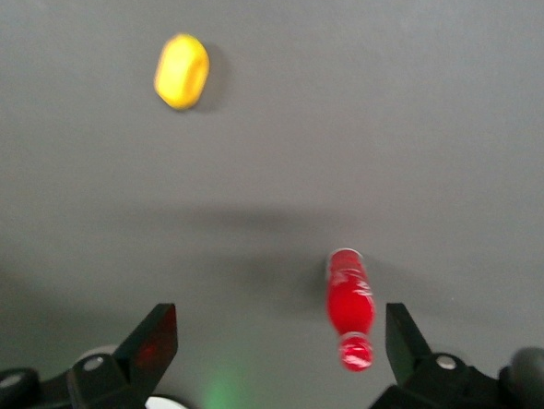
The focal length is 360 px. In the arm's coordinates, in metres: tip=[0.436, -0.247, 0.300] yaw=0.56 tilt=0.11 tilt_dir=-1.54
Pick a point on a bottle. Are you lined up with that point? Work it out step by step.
Bottle: at (351, 306)
Going straight down, the gripper lands at: (305, 175)
Error right in the picture ≈ 0.048 m
Error up in the picture ≈ -0.104 m
Picture right, in the arm's axes = (cos(yaw), sin(yaw)) = (cos(0.56), sin(0.56)) = (0.847, 0.531)
Picture up, in the arm's axes = (-sin(yaw), cos(yaw)) = (-0.531, 0.847)
Move = error right × picture right + error up × picture up = 0.048 × (0.847, 0.531) + (-0.104) × (-0.531, 0.847) = (0.096, -0.063) m
Goal = tip + move = (0.436, -0.247) + (0.096, -0.063) = (0.532, -0.310) m
Length of the move = √(0.096² + (-0.063)²) = 0.115 m
Lined up (within 0.02 m)? 0.115 ≥ 0.02, so no
